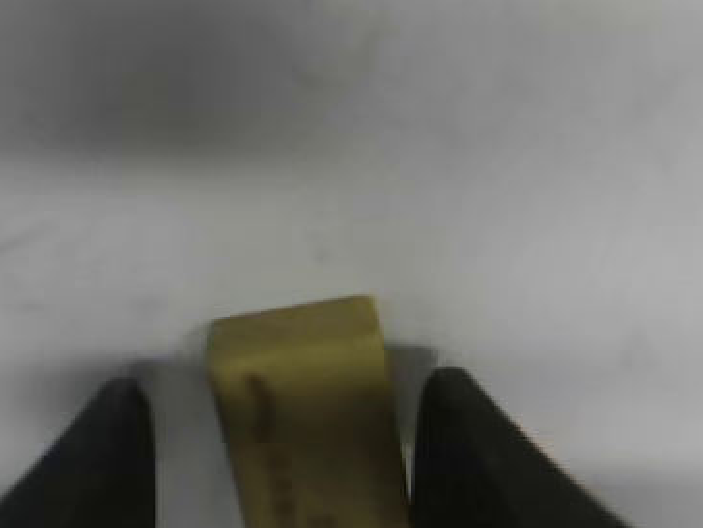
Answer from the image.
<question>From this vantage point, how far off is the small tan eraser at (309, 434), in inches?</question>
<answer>about 4.4 in</answer>
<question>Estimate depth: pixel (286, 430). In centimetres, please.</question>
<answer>about 11.1 cm</answer>
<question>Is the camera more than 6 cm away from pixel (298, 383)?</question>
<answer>yes</answer>
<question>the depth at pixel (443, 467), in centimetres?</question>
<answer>about 10.5 cm</answer>
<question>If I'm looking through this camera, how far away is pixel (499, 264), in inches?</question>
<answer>about 4.5 in</answer>
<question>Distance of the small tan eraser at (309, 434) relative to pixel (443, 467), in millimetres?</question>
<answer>about 17 mm</answer>
